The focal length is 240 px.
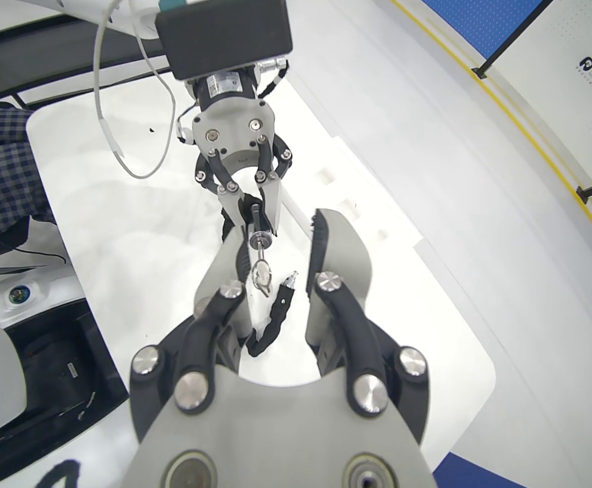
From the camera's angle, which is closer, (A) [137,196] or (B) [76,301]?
(A) [137,196]

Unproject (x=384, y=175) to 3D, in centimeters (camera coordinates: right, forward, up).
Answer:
(53.4, 142.2, 41.9)

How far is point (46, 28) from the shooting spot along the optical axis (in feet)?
2.26

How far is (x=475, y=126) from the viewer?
72.78 inches

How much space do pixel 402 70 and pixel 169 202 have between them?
226.3 cm

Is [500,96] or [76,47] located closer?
[76,47]

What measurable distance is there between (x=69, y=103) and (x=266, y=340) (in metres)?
0.63

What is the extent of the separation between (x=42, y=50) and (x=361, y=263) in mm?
1267

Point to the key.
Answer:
(262, 274)

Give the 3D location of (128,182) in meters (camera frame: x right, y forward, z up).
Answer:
(-0.323, 0.426, 0.117)

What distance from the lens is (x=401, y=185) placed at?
4.705 ft

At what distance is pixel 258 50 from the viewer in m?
0.12

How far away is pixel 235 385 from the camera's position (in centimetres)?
6.2

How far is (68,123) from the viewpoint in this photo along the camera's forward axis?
0.42 metres

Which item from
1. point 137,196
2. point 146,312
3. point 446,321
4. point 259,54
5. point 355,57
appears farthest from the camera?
point 355,57

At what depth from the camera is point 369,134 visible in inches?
58.91

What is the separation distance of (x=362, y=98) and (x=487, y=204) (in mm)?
1148

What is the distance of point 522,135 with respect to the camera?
2.02 m
